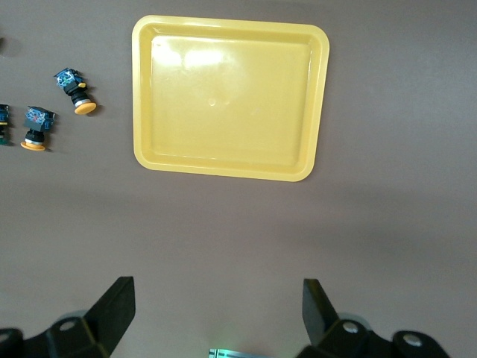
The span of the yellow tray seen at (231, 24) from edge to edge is 34 cm.
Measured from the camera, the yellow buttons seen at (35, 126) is 54 cm away.
